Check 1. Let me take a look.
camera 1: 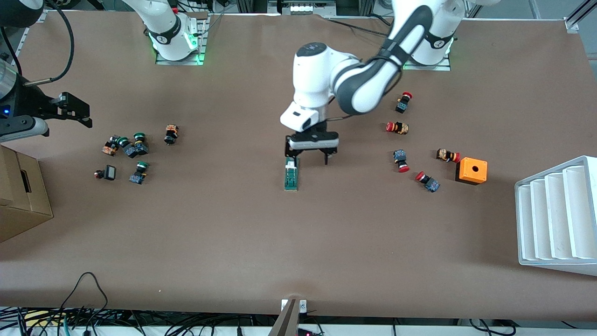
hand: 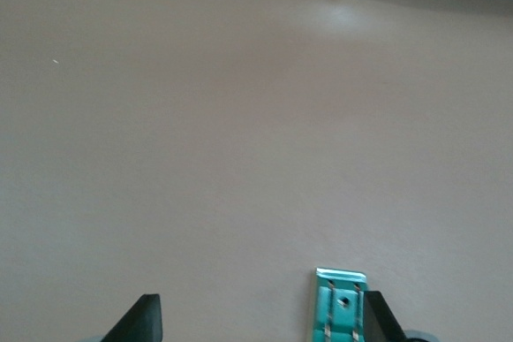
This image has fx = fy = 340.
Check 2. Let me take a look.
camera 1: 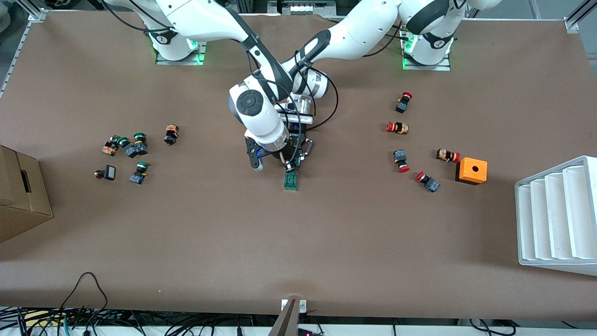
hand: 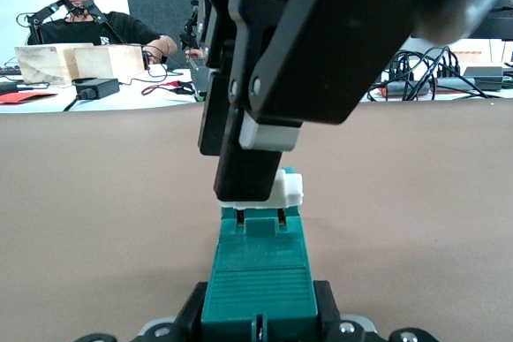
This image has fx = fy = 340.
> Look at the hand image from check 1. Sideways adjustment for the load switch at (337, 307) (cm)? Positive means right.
+5.1
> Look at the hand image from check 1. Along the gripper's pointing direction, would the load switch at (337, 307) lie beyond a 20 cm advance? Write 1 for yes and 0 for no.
0
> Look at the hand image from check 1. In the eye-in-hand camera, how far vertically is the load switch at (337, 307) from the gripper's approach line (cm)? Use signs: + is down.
+5.4
